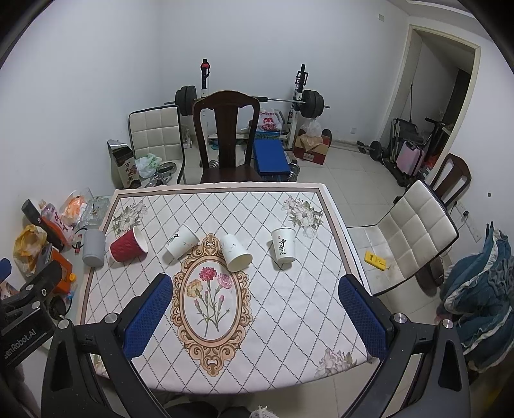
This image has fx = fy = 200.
<question>Reading the scene right to left like a line of text, which comes first, the plain white cup near (236,252) or the red ribbed cup near (129,245)?</question>
<answer>the plain white cup</answer>
<question>Which side should I shove the grey cylinder near (94,248) from, left or right, so it slides out of the frame across the closer side edge?</question>
<answer>right</answer>
<question>If the photo were rotated 180 degrees, which side of the plain white cup near (236,252) would the red ribbed cup near (129,245) be on, right or left?</question>
<answer>right</answer>
